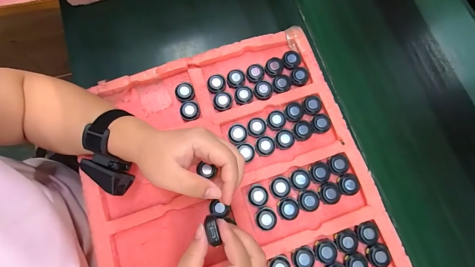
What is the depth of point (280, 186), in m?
0.335
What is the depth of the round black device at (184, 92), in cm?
36.2
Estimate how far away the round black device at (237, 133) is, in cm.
34.8
